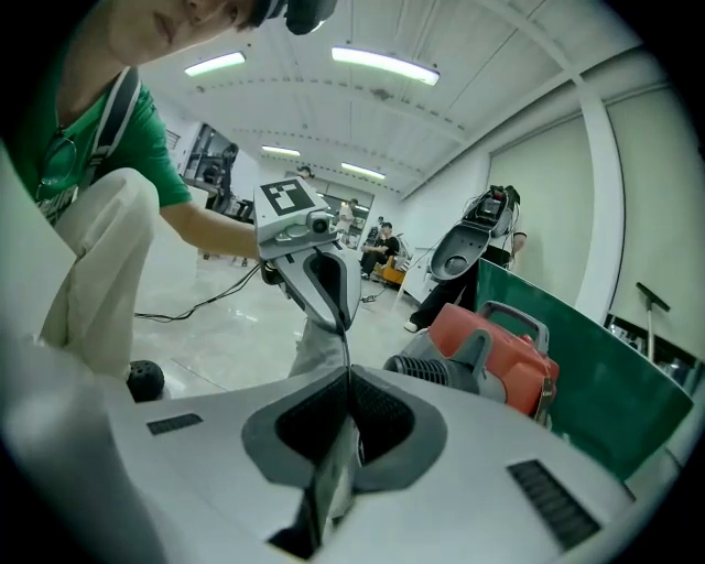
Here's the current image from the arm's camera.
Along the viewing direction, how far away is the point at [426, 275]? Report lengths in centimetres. 144.7 cm from the camera.
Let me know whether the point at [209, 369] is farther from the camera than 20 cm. yes
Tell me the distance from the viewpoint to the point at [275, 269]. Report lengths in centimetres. The depth is 20.5 cm.
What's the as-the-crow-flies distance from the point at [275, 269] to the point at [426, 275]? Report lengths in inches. That's roughly 57.8 in.
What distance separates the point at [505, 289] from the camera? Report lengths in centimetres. I'd say 53.5 cm.
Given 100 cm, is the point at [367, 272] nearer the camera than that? no
